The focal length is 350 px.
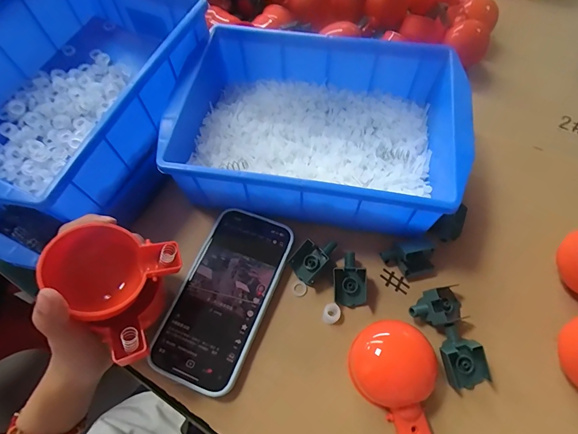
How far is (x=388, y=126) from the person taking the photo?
1.173 feet

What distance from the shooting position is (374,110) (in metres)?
0.368

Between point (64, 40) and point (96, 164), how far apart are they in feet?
0.757

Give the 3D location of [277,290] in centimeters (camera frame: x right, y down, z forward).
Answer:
(-1.0, 6.5, 30.4)

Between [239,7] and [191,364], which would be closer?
[191,364]

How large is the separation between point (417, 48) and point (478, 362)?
0.926ft

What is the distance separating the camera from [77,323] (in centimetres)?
22.1

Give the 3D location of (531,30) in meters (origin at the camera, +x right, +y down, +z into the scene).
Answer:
(0.390, -0.299, 0.557)

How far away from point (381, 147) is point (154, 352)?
10.78 inches

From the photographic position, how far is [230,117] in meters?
0.351

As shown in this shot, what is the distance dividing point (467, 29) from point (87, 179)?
52.1cm

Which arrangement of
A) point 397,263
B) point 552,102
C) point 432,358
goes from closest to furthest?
point 432,358 → point 397,263 → point 552,102

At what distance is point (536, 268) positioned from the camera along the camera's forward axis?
299 mm

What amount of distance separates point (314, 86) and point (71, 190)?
0.255m

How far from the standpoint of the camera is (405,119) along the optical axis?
35.8 cm

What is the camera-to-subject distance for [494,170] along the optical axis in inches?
14.21

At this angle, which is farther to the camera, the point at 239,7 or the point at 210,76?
the point at 239,7

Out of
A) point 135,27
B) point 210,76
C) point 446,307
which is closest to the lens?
point 446,307

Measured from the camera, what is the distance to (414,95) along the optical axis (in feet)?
1.221

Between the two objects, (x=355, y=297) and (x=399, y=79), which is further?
(x=399, y=79)

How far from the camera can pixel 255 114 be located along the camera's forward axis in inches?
13.99

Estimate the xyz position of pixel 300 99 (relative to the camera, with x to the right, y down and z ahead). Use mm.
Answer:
(12, -126, 372)

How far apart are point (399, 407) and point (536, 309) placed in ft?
0.470
